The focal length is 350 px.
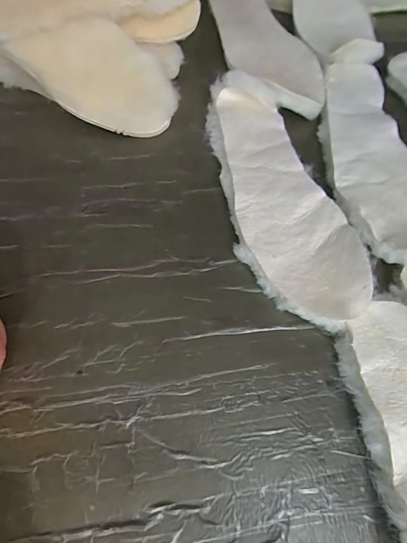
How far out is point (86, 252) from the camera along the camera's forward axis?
30.8 centimetres

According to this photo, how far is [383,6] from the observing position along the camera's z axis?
0.464 metres

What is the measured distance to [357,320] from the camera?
0.906ft

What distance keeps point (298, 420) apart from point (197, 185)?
0.742ft

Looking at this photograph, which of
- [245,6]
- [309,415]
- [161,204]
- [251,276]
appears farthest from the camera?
[245,6]

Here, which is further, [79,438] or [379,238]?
[379,238]

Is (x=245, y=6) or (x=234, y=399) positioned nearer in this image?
(x=234, y=399)

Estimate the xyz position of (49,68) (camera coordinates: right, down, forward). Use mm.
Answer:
(-147, -193, 338)

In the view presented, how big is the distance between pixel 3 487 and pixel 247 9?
20.86 inches

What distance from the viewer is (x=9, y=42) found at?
0.330 meters

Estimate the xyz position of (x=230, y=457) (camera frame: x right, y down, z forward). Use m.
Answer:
(0.019, 0.130, 0.248)

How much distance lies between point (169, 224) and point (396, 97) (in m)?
0.307

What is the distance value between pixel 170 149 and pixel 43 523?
0.329 meters

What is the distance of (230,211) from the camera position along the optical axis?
1.083ft

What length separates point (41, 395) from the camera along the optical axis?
0.846 feet

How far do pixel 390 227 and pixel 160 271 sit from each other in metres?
0.208

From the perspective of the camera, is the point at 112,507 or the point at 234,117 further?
the point at 234,117

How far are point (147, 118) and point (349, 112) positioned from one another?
21.7 centimetres

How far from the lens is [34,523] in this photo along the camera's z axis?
0.736 feet

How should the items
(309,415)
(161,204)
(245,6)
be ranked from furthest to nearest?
(245,6) > (161,204) > (309,415)

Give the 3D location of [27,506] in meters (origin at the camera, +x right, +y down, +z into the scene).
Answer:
(-0.113, 0.151, 0.228)

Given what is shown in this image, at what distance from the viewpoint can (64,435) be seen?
0.247 metres

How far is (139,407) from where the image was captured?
10.19 inches
